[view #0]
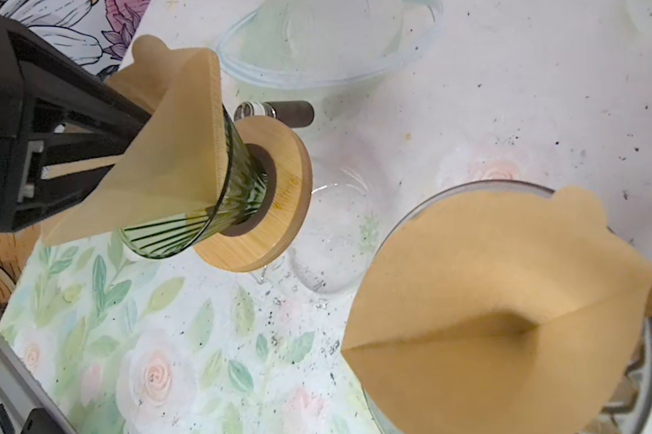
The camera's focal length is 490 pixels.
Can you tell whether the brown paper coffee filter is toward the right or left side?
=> Right.
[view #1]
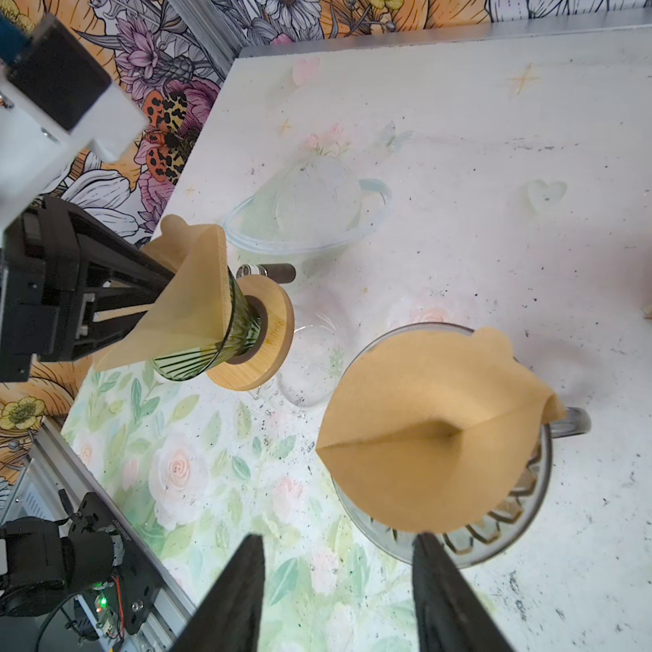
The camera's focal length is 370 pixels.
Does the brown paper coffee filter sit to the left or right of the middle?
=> Right.
